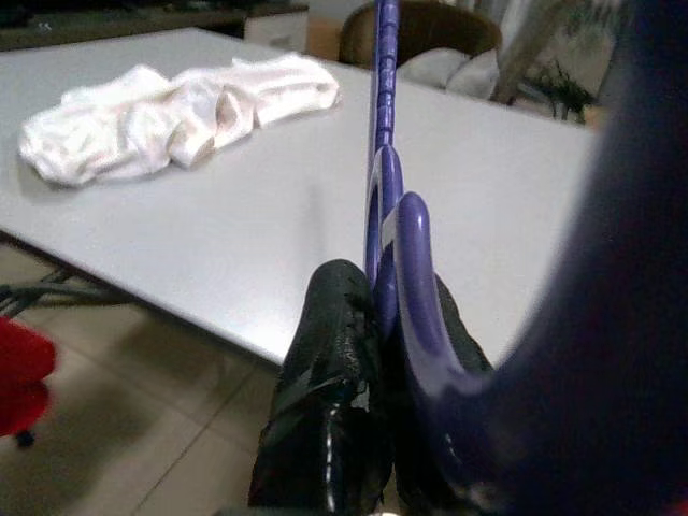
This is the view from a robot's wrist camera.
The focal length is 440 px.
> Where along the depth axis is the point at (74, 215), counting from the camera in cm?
Approx. 34.2 centimeters
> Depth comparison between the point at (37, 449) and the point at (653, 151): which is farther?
The point at (37, 449)
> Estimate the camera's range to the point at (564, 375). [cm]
Approx. 6.9 centimeters
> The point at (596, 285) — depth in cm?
Approx. 7.3 centimeters
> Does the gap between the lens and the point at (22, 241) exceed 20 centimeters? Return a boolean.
True
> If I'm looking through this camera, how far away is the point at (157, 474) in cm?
Approx. 81.6 centimeters
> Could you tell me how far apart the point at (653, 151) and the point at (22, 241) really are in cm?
Approx. 37.5 centimeters
